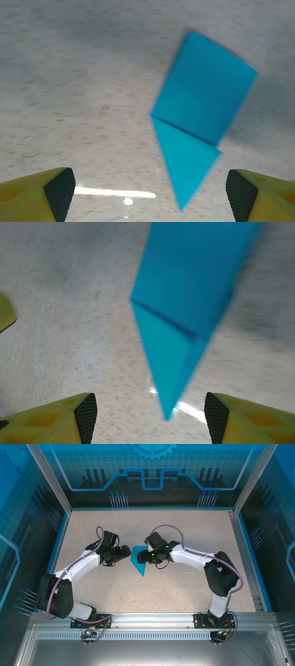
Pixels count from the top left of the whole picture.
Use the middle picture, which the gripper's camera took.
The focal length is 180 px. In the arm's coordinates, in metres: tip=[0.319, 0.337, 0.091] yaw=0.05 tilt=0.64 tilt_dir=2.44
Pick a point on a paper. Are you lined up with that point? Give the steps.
Paper: at (188, 305)
Spot straight below the gripper: (190, 371)
Gap right in the image ≈ -0.002 m
Gap up in the image ≈ 0.057 m
Image right, in the arm's axes = (cos(yaw), sin(yaw)) = (cos(0.05), sin(0.05)) = (0.999, 0.050)
Image up, in the arm's axes = (-sin(yaw), cos(yaw)) = (-0.050, 0.999)
Move = gap right * image right + gap up * image up = -0.002 * (0.999, 0.050) + 0.057 * (-0.050, 0.999) = (-0.005, 0.057) m
New position = tip + move = (0.319, 0.337) + (-0.005, 0.057) = (0.314, 0.394) m
Length of the move = sqrt((-0.005)^2 + 0.057^2) = 0.057 m
Lined up (within 0.02 m)? 0.057 >= 0.02, so no
